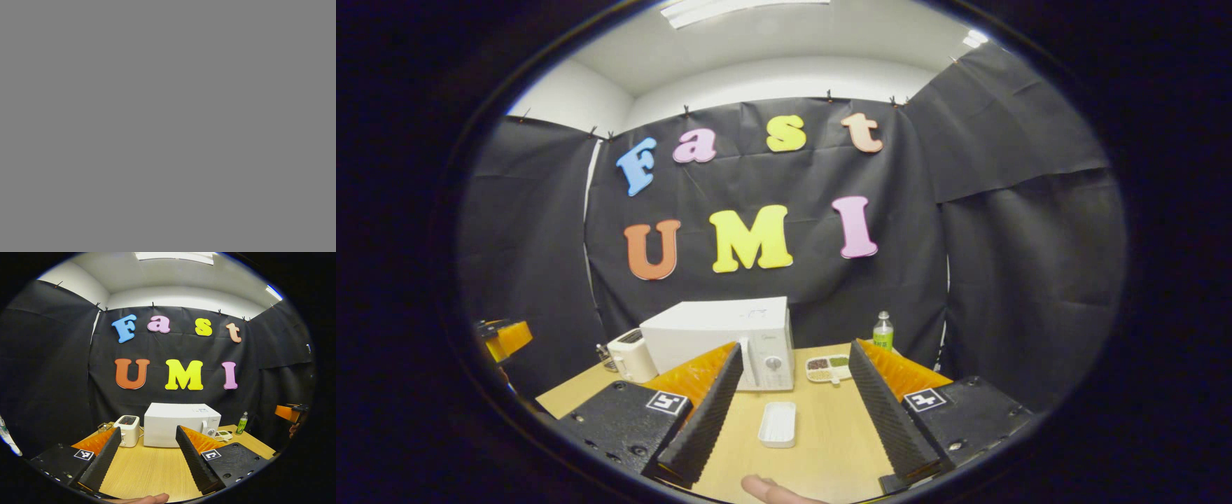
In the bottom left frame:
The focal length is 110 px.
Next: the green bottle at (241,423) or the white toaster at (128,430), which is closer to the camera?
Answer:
The white toaster, I think.
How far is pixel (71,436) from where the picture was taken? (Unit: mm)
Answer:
535 mm, roughly.
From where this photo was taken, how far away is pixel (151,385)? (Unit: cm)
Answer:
About 92.1 cm.
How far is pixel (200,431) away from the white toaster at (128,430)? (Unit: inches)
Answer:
~14.1 in
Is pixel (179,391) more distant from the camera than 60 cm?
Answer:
yep
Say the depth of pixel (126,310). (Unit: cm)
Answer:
It's 94.4 cm away.
